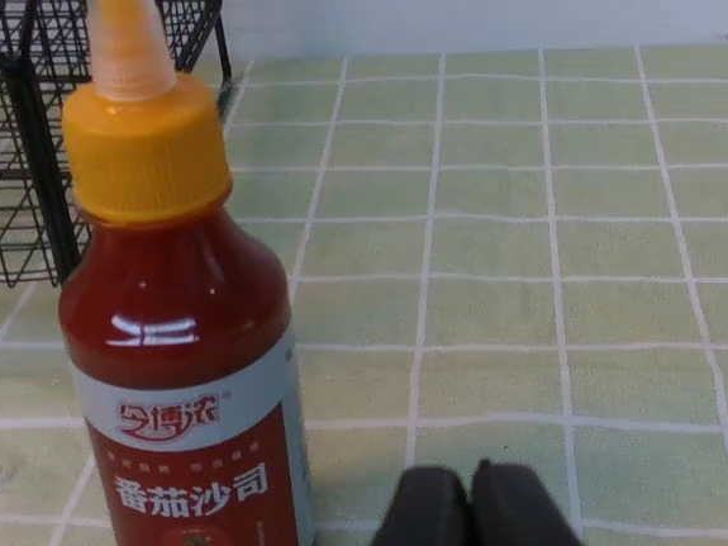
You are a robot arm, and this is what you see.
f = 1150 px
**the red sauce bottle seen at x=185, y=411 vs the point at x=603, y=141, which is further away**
point at x=603, y=141

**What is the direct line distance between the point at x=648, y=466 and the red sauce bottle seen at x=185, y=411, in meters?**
0.162

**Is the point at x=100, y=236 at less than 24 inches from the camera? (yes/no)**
Yes.

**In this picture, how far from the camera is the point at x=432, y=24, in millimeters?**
623

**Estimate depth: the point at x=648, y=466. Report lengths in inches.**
13.9

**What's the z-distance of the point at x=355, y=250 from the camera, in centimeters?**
46.2

